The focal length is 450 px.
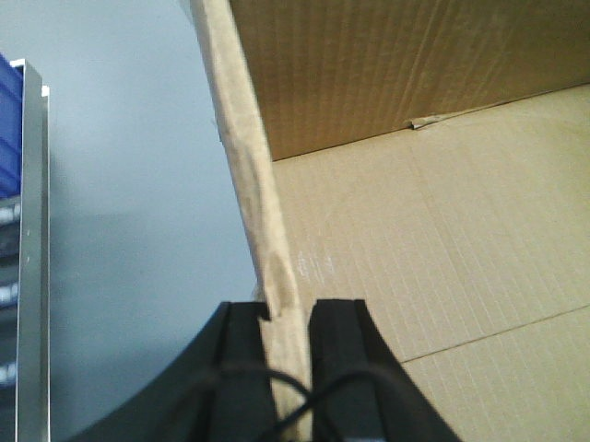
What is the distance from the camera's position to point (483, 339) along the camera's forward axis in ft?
0.931

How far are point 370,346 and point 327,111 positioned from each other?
222 millimetres

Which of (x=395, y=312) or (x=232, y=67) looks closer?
(x=232, y=67)

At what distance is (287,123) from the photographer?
295 millimetres

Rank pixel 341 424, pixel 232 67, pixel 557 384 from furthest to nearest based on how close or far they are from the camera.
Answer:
1. pixel 557 384
2. pixel 232 67
3. pixel 341 424

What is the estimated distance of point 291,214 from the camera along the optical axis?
318 mm

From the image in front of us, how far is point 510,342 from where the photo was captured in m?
0.283

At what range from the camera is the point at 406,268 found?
29.9cm

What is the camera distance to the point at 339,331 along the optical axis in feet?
0.306

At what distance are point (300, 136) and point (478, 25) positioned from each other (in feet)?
0.409

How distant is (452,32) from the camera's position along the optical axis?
25.8cm

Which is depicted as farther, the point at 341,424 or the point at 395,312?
the point at 395,312

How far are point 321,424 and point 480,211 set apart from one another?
0.277 meters

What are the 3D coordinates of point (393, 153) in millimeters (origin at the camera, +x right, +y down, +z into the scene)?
(78, -34, 328)

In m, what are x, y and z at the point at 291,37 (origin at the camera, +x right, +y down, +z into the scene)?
(0.004, -0.081, 0.224)

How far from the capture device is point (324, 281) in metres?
0.296

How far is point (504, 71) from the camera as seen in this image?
30.9 centimetres

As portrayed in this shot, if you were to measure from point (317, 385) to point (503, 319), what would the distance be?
0.250 m

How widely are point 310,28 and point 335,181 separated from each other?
12.5cm

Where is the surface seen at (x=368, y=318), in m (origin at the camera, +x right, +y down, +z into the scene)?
(0.018, 0.026, 0.099)

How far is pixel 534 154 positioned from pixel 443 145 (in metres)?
0.068

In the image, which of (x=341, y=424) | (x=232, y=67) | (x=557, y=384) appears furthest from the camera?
(x=557, y=384)

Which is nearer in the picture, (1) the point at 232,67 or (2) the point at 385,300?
(1) the point at 232,67
